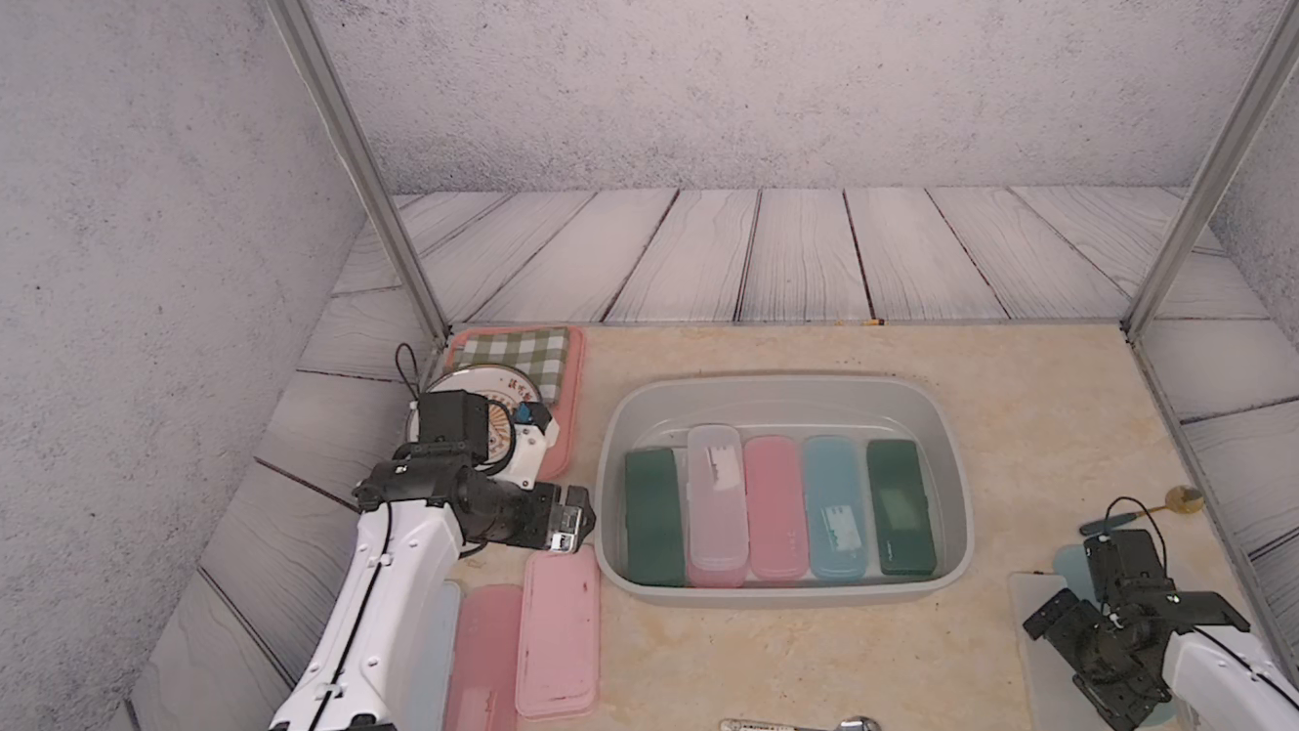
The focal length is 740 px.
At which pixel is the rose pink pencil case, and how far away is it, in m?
(480, 714), 0.824 m
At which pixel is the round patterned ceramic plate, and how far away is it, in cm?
(500, 387), 112.1 cm
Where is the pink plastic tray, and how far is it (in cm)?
(575, 340), 120.8 cm
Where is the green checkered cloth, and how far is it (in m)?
(542, 356), 1.175 m
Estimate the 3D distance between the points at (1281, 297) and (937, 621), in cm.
60.2
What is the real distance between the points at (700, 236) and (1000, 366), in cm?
52.2
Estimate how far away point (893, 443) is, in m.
1.06
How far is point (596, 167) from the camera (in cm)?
105.6
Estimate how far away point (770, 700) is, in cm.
85.2
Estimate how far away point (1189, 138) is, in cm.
101.1
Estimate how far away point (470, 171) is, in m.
1.06
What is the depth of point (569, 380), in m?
1.15
